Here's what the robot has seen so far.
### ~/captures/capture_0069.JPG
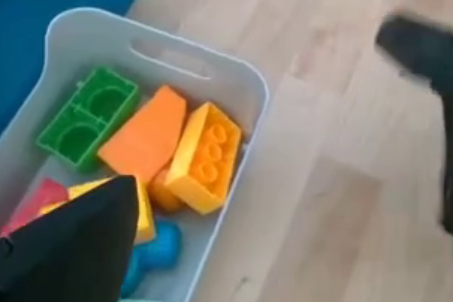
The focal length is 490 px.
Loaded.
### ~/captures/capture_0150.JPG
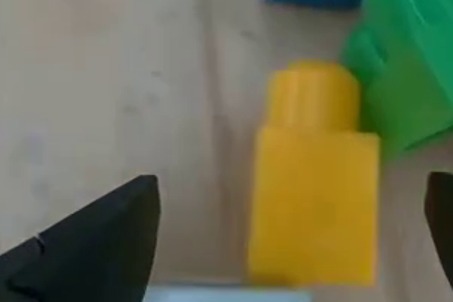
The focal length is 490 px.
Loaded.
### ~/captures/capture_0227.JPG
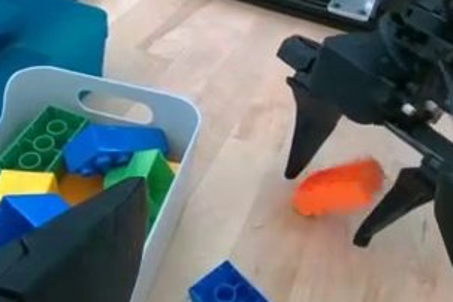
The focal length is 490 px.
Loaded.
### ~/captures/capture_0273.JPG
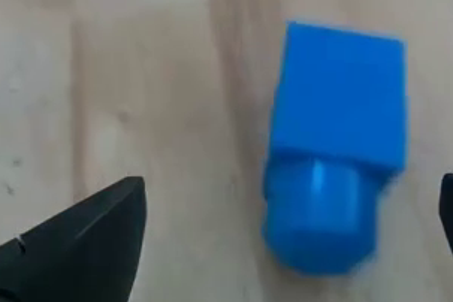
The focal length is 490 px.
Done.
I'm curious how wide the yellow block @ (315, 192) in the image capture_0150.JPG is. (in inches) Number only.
1.3
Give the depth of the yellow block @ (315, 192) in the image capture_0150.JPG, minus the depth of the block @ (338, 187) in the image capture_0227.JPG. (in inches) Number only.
-8.6
